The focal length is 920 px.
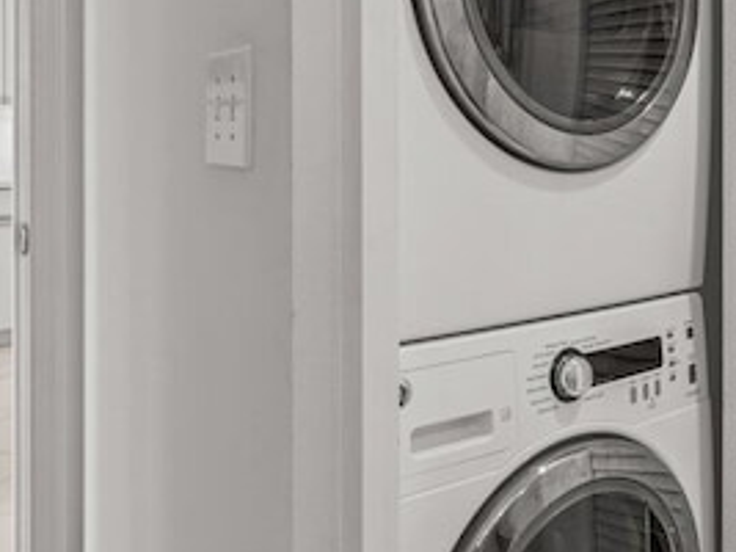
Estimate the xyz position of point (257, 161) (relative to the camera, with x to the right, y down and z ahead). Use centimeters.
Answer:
(-11, -12, 96)

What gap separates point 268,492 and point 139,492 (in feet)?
1.79

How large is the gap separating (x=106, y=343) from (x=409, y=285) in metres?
0.79

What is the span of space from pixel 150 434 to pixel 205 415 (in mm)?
266

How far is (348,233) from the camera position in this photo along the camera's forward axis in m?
0.88

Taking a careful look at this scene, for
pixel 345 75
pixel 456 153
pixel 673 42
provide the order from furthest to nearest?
pixel 673 42, pixel 456 153, pixel 345 75

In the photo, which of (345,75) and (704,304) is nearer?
(345,75)

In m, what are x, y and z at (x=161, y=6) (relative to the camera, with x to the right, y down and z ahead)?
(-0.28, -0.37, 1.28)

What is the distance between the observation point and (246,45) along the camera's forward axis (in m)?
0.98

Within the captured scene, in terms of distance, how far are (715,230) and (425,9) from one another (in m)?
0.72

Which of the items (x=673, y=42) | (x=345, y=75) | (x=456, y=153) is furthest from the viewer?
(x=673, y=42)

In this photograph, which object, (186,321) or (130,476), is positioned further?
(130,476)

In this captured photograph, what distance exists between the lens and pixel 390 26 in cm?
88

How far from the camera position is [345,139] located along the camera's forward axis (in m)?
0.88

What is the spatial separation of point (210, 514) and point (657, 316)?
64 centimetres

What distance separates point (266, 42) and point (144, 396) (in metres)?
0.67

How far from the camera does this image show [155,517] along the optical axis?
4.56 ft

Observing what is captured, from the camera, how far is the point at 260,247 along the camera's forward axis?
97 centimetres

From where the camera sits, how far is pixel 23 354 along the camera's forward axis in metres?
1.86

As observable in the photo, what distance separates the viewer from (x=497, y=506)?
1115mm

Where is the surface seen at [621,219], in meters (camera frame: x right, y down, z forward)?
(0.35, -0.08, 1.24)

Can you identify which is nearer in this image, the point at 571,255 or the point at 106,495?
the point at 571,255

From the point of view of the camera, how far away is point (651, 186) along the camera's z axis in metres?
1.27
